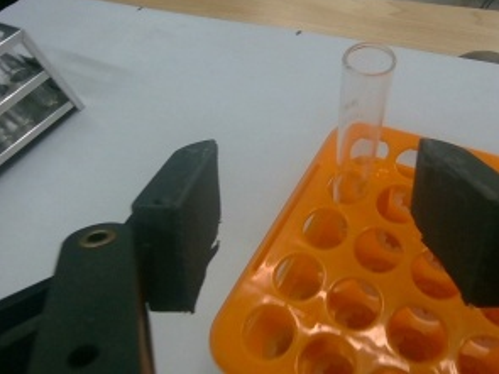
Input: Starting from the centre of the picture, which direction leads toward the orange rack at pixel (344, 305), right or left?
Output: Right.
Input: To lose sight of the metal rack at pixel (2, 97) as quickly as possible by panning, which way should the camera go, right or left?
Output: Right.
